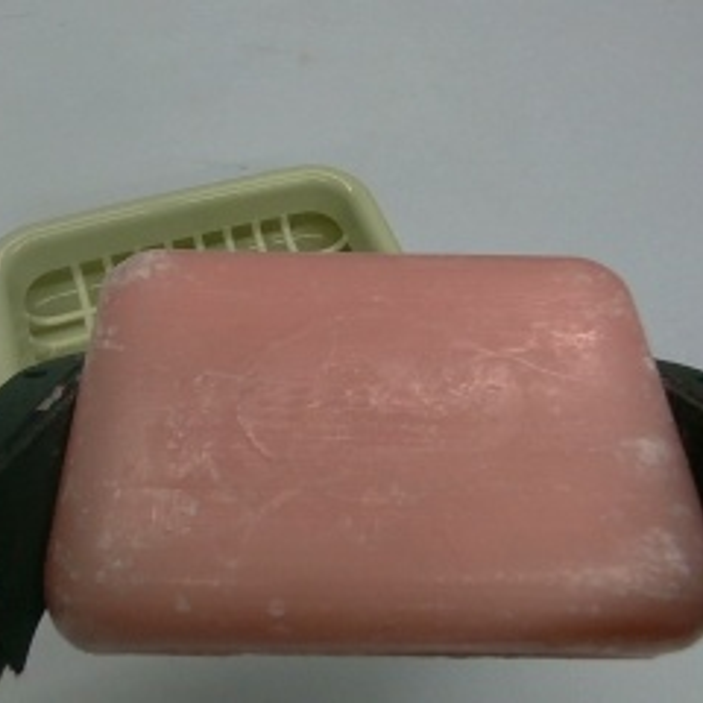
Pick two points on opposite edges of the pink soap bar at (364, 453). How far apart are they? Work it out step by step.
Actual size ≈ 6.9 cm
Edges: (69, 451), (684, 456)
Apparent size = √((684 - 69)² + (456 - 451)²) = 615 px
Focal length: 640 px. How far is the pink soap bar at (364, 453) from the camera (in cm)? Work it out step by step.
Depth = focal length × actual size / apparent size = 640 × 6.9 / 615 = 7.2 cm
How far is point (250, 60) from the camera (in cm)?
28.3
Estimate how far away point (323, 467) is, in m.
0.07
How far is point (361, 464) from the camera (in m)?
0.07
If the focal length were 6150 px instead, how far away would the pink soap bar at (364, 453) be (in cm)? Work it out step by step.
Depth = focal length × actual size / apparent size = 6150 × 6.9 / 615 = 69.0 cm
